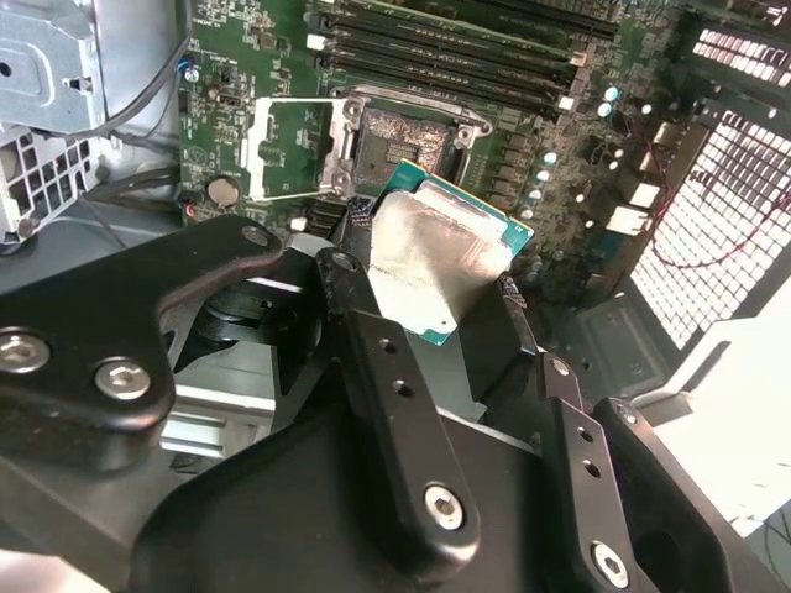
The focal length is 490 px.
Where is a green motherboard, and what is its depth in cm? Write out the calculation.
Location: (514, 99)
Edge pixels: (183, 146), (629, 146)
Size in pixels = 629 - 183 = 446 px
Actual size ≈ 28.6 cm
Distance = focal length * actual size / size in pixels = 490 * 28.6 / 446 = 31.4 cm
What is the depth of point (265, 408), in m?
0.243
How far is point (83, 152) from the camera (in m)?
0.321
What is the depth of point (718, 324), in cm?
22.5
